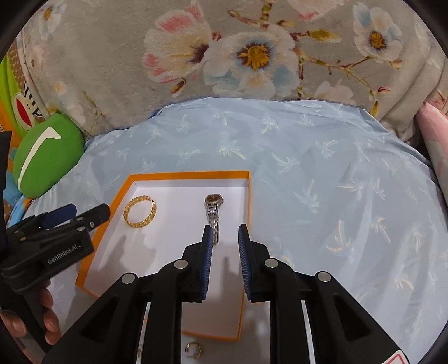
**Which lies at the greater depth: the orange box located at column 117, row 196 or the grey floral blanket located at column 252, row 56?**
grey floral blanket

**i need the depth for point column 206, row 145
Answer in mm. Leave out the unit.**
325

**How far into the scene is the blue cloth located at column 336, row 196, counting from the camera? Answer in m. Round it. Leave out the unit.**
0.21

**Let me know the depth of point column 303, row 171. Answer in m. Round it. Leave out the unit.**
0.25

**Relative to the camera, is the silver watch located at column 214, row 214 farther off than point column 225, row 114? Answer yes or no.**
no

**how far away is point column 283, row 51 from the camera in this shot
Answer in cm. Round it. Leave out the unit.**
26

